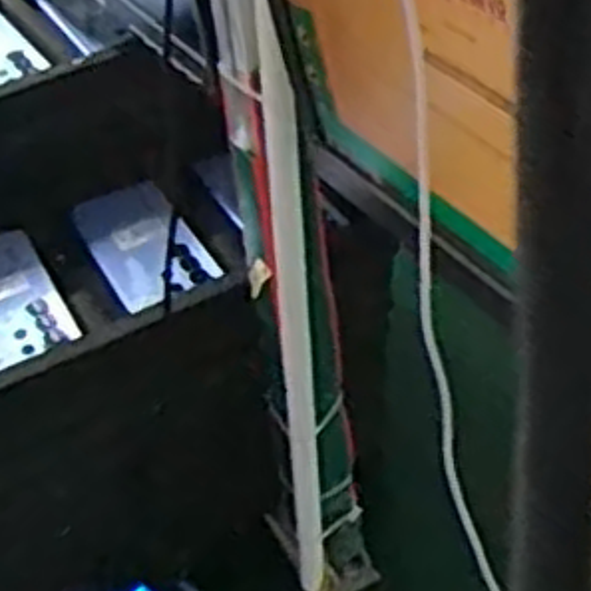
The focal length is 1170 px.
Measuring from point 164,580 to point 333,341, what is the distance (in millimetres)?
234

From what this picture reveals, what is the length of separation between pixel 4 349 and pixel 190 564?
228 mm

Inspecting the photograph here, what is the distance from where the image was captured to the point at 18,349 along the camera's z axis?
35.11 inches

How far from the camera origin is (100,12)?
1.19m

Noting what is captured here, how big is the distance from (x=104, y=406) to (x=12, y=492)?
8.5 centimetres

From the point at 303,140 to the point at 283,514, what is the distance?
357 mm

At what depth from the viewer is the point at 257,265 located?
2.754 feet

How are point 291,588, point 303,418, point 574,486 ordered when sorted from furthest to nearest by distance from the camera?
1. point 291,588
2. point 303,418
3. point 574,486

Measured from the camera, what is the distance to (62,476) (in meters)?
0.89

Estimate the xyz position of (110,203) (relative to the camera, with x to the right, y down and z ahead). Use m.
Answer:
(-0.154, -0.078, 0.997)

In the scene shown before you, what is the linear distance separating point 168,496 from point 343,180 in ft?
0.95

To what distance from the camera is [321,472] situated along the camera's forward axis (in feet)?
3.16

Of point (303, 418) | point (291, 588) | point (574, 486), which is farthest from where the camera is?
point (291, 588)

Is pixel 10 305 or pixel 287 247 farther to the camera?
pixel 10 305

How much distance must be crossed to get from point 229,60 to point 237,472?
362 mm

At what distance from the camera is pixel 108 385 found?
87.9 centimetres

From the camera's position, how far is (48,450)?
87.3 centimetres

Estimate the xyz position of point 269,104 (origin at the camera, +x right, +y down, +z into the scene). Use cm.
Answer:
(-1.7, -12.2, 74.5)

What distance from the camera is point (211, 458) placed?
0.95 meters

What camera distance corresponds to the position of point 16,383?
0.84 meters

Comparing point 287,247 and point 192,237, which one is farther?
point 192,237

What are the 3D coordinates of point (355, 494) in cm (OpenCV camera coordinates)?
(5.1, 16.5, 99.3)

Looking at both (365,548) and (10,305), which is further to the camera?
(365,548)
